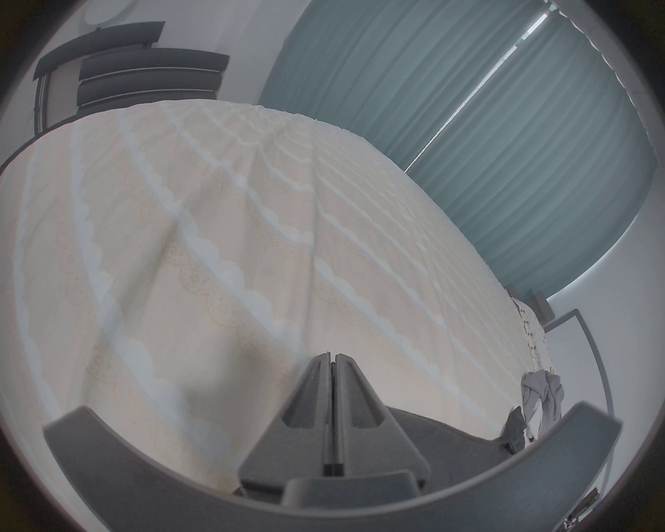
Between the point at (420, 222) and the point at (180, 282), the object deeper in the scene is the point at (420, 222).
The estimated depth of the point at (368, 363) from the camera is 13.4 cm.
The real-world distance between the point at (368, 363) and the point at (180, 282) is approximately 15.0 cm.
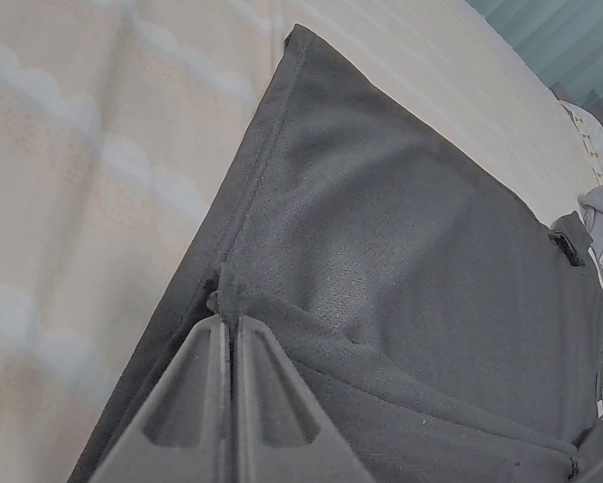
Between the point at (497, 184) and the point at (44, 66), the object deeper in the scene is the point at (497, 184).
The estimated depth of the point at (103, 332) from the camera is 9.9 cm.
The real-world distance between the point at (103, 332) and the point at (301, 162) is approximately 11.8 cm.
